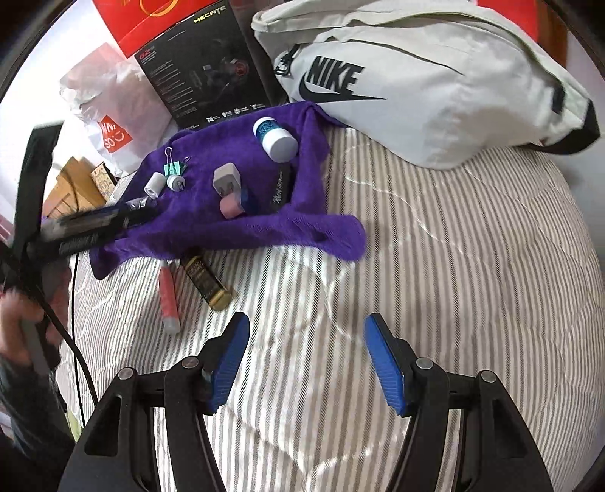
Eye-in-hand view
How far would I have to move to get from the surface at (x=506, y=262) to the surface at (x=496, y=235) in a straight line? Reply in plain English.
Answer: It's about 2.8 centimeters.
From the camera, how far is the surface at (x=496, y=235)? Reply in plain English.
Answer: The camera is 16.5 centimeters from the surface at (x=496, y=235).
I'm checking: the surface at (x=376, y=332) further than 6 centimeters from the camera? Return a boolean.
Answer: true
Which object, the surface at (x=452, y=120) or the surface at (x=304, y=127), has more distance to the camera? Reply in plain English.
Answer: My answer is the surface at (x=304, y=127).
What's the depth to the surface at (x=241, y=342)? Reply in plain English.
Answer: Roughly 10.2 centimeters from the viewpoint.
